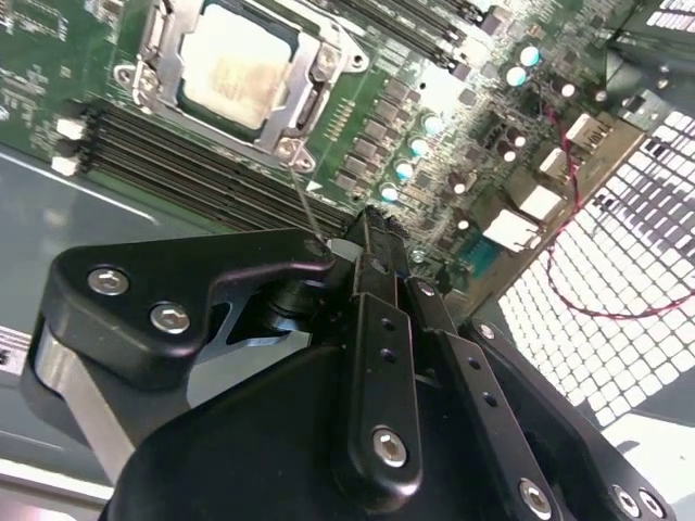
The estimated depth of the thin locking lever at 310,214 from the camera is 23.7 cm.
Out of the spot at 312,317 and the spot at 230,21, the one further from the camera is the spot at 230,21.
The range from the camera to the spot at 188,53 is 18.8 cm.
